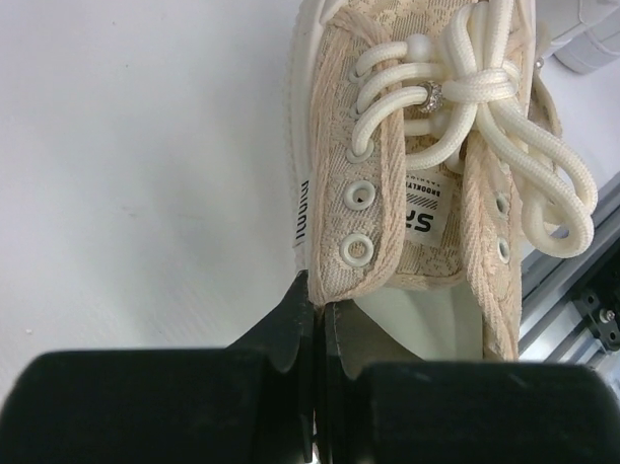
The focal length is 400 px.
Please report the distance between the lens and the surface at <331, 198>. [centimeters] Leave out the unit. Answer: 11.5
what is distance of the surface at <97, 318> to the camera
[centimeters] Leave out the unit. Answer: 23.7
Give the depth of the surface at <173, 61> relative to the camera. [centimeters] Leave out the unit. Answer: 26.9
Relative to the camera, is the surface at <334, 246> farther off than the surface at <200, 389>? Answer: yes
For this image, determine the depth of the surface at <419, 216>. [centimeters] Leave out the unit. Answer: 12.7
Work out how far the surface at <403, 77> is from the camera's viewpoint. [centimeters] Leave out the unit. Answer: 11.8
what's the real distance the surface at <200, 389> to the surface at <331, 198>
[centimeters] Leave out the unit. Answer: 8.7
